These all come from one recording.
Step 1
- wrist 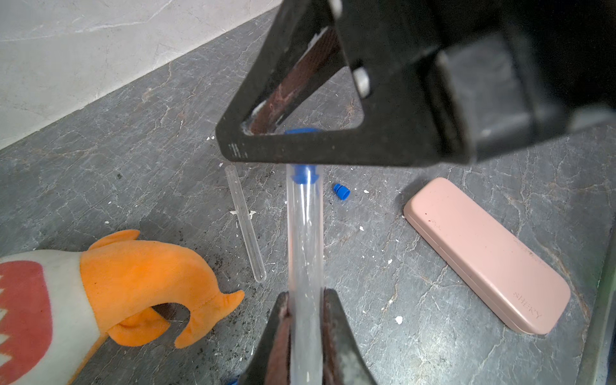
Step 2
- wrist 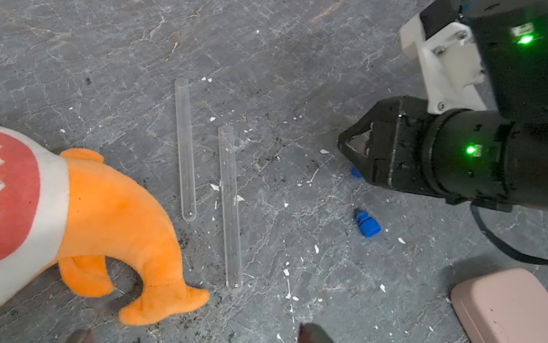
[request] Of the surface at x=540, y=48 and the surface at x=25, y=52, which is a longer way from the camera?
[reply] the surface at x=25, y=52
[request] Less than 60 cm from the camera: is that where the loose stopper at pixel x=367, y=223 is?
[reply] yes
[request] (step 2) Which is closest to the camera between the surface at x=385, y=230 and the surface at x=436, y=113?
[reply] the surface at x=436, y=113
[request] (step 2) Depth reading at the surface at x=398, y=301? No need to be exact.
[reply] 34 cm
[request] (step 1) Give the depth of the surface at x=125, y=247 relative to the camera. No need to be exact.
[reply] 21 cm
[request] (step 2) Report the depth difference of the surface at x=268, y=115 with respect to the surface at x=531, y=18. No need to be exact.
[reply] 20 cm
